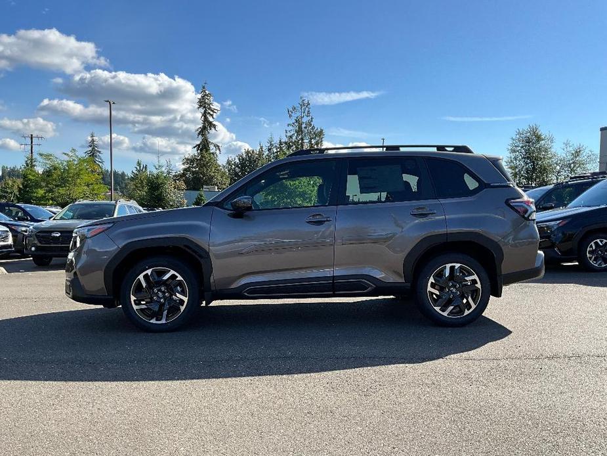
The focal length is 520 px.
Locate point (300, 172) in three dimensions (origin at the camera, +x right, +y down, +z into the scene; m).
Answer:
(-0.04, -0.60, 5.63)

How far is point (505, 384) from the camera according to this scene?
384 centimetres

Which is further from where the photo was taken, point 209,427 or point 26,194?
point 26,194

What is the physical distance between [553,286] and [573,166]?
39455mm

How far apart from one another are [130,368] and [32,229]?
908 centimetres

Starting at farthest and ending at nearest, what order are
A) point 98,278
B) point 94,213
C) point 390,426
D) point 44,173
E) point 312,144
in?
point 312,144, point 44,173, point 94,213, point 98,278, point 390,426

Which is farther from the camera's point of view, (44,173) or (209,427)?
(44,173)

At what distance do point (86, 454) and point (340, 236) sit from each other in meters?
3.11

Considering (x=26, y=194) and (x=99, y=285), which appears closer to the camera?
(x=99, y=285)

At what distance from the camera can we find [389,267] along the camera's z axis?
5.36 metres

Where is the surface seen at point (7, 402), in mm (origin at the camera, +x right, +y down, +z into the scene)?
(-2038, 1200, 3578)

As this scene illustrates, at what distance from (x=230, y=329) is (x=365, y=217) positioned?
186 centimetres

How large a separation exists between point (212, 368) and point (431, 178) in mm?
3023

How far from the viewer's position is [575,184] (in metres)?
12.5

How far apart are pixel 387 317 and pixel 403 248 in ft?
3.62

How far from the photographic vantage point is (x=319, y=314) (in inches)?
245

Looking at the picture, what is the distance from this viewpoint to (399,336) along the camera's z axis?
522 centimetres

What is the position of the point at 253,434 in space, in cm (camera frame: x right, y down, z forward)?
(-30, 122, 308)

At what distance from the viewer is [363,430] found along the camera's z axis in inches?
123

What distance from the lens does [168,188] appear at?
41.7 m

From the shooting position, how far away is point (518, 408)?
11.2ft

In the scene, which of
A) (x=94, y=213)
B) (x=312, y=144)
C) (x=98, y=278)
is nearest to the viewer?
(x=98, y=278)

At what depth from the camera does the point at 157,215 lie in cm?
536
